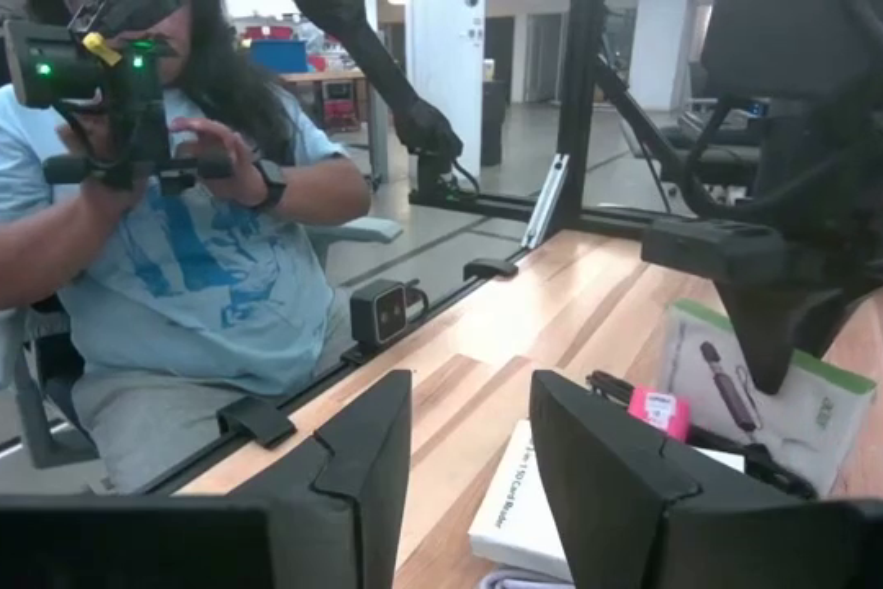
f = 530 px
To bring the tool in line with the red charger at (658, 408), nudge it right.
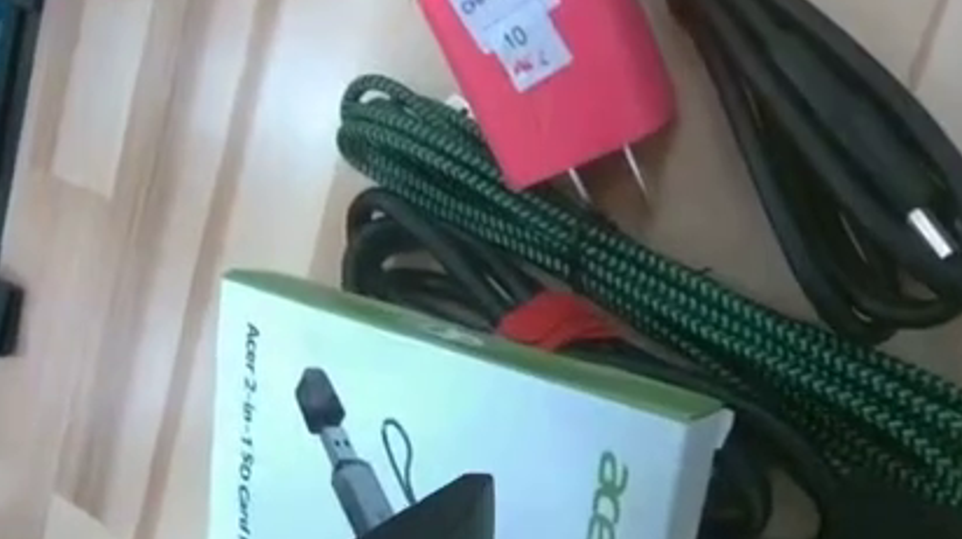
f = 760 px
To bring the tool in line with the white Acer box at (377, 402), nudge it left.
